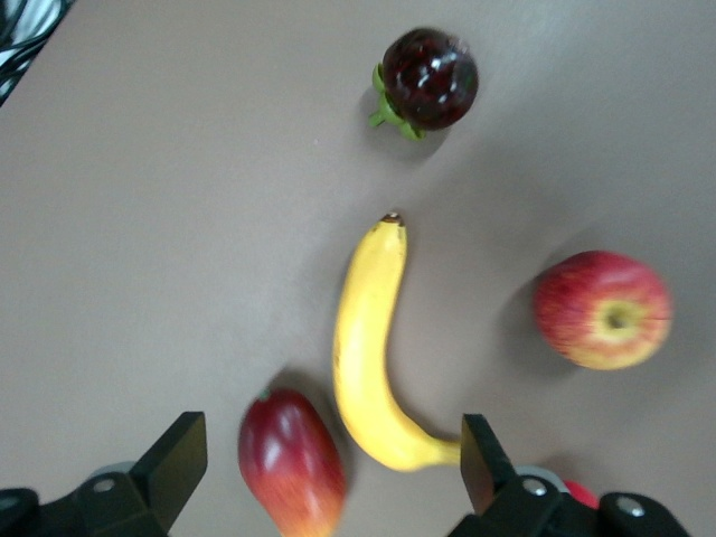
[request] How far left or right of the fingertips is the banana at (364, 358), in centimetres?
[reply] 1.2 cm right
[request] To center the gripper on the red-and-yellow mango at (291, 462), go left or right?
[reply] Left
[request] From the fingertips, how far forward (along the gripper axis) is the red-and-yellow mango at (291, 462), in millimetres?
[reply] About 120 mm
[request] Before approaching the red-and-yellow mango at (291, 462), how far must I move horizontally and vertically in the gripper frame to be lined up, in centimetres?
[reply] 3.7 cm left, 7.6 cm down
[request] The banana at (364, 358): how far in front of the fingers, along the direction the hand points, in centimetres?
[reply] About 12.7 cm
